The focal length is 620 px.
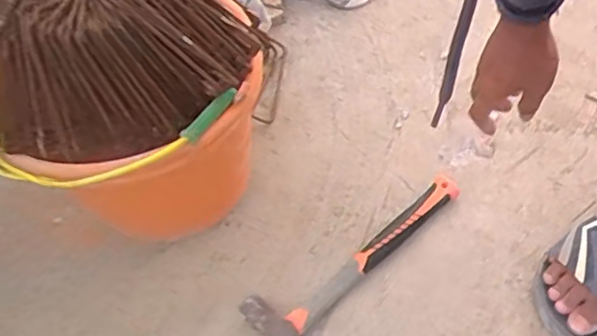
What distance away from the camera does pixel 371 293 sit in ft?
2.54

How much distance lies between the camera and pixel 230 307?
0.80 metres

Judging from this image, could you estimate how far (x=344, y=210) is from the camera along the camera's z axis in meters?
0.86

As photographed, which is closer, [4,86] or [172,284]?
[4,86]

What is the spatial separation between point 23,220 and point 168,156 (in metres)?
0.36

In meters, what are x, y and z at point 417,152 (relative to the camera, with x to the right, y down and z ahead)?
(0.179, -0.022, 0.900)

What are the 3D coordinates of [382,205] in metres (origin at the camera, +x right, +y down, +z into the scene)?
(0.120, 0.052, 0.853)

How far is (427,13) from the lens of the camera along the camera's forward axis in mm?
1086

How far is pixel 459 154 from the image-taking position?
2.927 ft

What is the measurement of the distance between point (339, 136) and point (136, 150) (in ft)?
1.11

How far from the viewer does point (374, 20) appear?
1.07 m

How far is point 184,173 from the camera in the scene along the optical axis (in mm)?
687

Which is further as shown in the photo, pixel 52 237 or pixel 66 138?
pixel 52 237

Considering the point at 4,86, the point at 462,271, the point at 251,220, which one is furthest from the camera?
the point at 251,220

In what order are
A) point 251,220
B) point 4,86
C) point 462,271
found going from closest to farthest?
point 4,86 → point 462,271 → point 251,220

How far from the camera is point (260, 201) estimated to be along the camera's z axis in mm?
880

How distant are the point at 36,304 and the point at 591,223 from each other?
2.313 feet

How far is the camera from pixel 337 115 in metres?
0.96

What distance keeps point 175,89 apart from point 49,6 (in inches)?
5.12

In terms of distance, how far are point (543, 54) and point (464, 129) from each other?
303 millimetres

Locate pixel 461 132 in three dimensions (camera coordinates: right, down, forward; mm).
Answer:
(250, -54, 913)

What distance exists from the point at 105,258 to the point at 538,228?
1.904 feet
